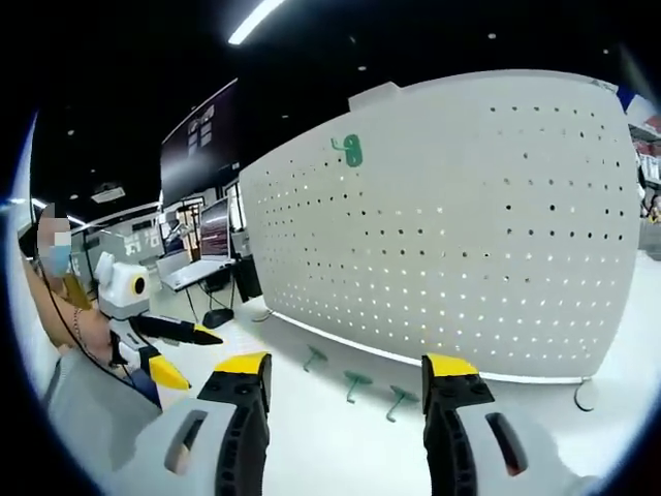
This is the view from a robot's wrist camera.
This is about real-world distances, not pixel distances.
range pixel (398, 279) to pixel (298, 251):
0.19 m
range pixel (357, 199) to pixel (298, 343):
0.29 m
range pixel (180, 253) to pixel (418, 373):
4.61 m
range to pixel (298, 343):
0.40 m
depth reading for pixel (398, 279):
0.28 m
